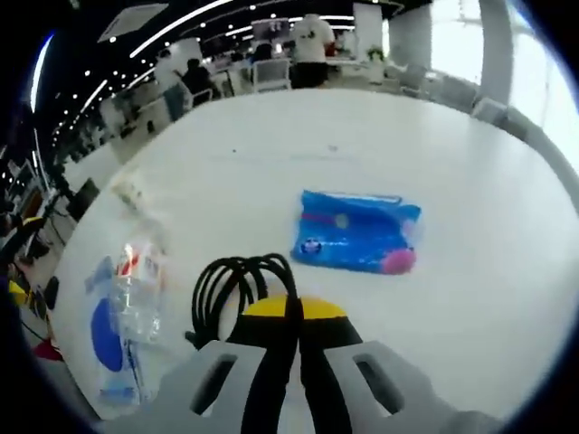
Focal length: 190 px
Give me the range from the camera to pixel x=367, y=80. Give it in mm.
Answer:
2011 millimeters
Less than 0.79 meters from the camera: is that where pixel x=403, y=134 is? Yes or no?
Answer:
yes
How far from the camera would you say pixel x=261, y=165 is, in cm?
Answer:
32.0 centimeters
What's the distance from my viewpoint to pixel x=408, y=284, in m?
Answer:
0.157 meters
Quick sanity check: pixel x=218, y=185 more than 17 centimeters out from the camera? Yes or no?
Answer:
yes
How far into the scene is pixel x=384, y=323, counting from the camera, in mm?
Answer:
137 millimeters
